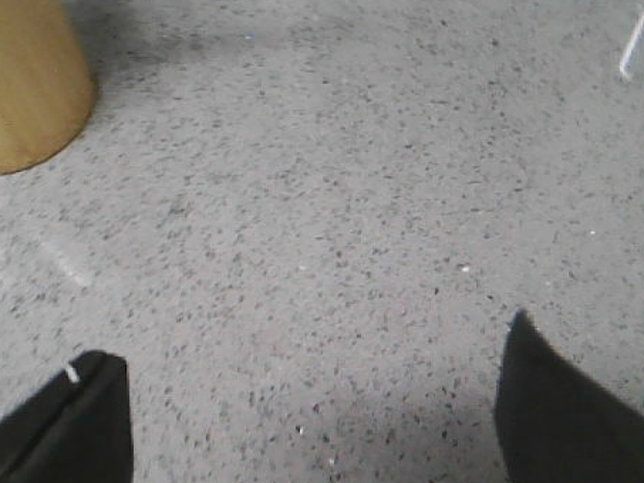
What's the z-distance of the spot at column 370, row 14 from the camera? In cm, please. Approx. 34.6 cm
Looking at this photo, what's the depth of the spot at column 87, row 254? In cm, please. Approx. 29.0 cm
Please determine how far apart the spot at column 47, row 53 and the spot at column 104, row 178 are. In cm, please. Approx. 5.8 cm
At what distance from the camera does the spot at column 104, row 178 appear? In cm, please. Approx. 30.7 cm
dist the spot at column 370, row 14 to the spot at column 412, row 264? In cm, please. Approx. 13.8 cm
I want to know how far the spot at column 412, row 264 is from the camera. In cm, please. Approx. 28.3 cm
